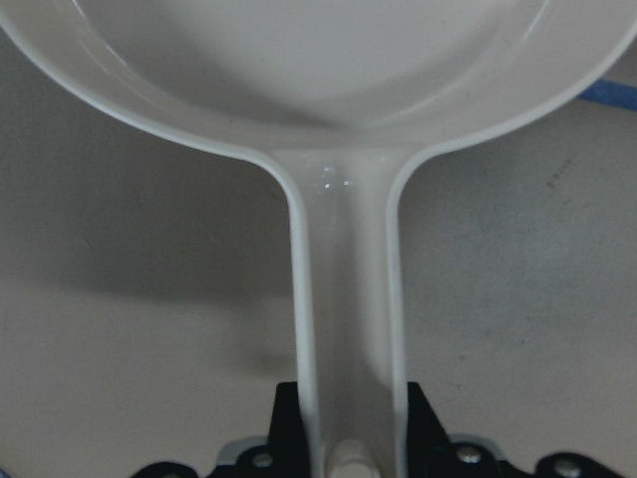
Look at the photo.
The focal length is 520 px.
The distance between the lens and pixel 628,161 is 235 mm.
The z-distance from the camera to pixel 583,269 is 248 mm.
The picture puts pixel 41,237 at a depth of 213 mm.
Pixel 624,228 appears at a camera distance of 244 mm.
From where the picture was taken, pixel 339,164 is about 145 mm away.
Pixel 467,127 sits 155 mm from the camera.
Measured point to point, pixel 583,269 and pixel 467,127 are 133 mm apart.
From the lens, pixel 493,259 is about 242 mm away.
